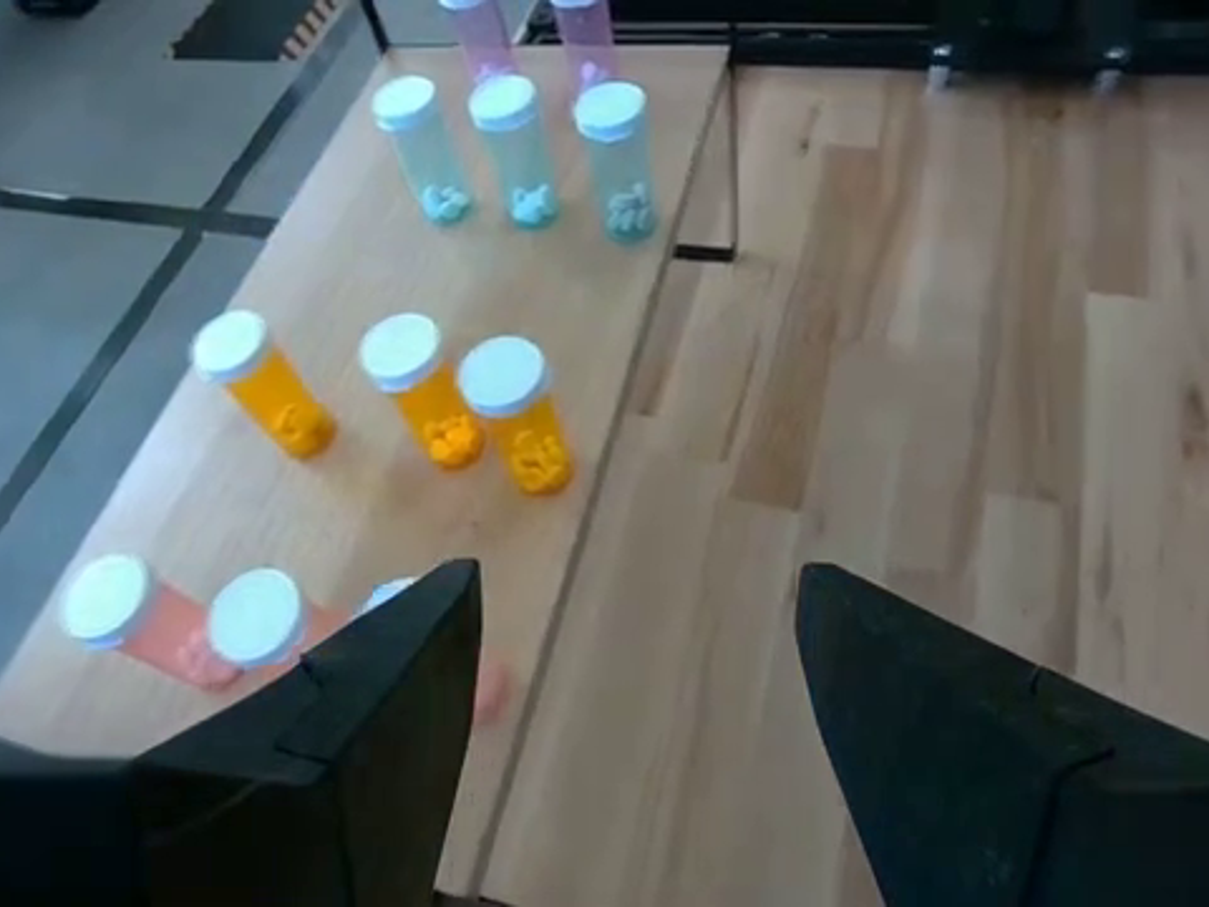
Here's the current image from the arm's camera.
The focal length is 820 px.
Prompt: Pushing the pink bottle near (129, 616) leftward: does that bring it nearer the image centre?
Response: no

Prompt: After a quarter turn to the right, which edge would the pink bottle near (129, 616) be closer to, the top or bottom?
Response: top

